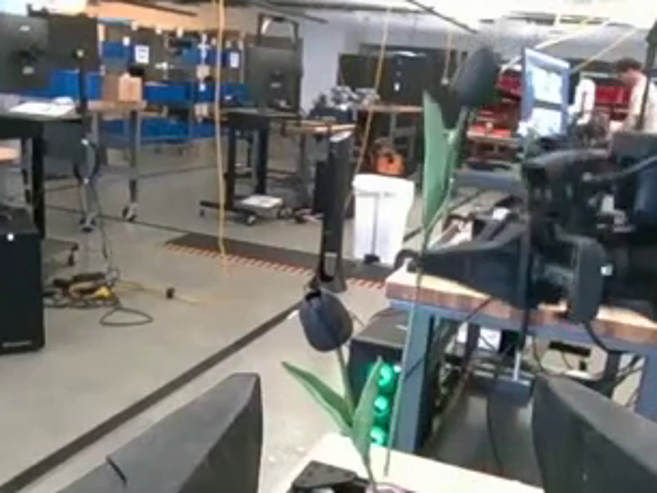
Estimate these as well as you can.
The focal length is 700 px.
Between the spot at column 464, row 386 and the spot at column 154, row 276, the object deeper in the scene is the spot at column 154, row 276.
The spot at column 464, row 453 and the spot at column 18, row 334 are 2.19 m apart.
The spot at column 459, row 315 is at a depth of 1.70 m.
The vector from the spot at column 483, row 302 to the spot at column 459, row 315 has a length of 0.07 m.
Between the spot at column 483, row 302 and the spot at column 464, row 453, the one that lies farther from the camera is the spot at column 464, row 453.
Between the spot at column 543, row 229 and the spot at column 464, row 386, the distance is 2.18 m.
